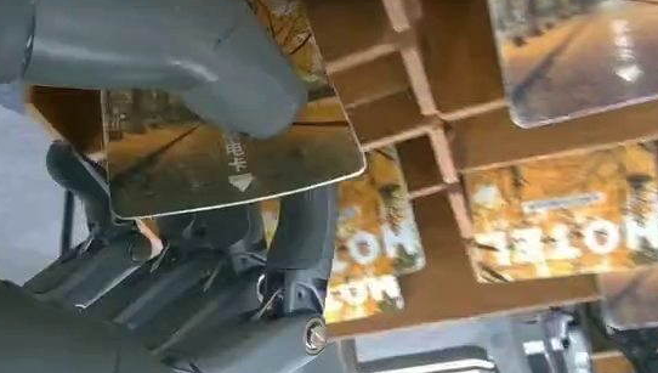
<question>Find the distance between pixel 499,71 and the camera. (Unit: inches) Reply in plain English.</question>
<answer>The depth of pixel 499,71 is 6.4 inches.</answer>
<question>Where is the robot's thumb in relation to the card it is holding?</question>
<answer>The thumb is on top of the card, pressing against its face.</answer>
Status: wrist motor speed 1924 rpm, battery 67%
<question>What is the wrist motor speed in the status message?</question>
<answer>1924 rpm</answer>
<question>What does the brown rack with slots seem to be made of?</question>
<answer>Wood</answer>
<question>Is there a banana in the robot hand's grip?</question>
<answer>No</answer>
